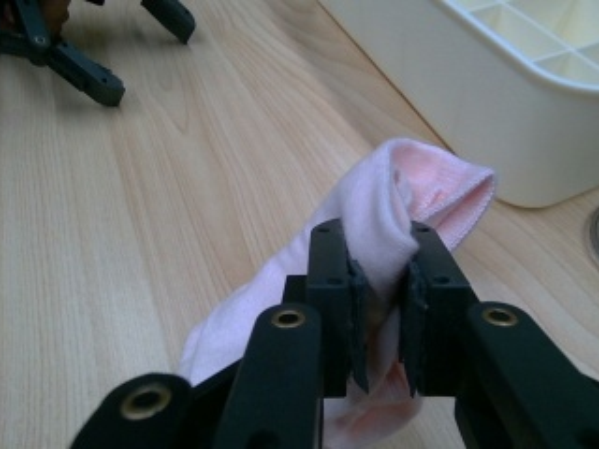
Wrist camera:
depth at the point at 388,290: 8.9 centimeters
Distance (the pink cloth seen at 380,212, the point at 21,384): 16.6 centimeters
camera-to-pink cloth seen at 380,212 distance: 9.0 centimeters
the point at 461,337 observed depth: 6.8 centimeters
the point at 433,275 to the point at 461,337 straight line: 1.2 centimeters
the point at 433,275 distance from viewpoint: 7.4 centimeters
the point at 231,219 observed depth: 21.2 centimeters
sensor-to-point at 573,68 distance: 18.9 centimeters
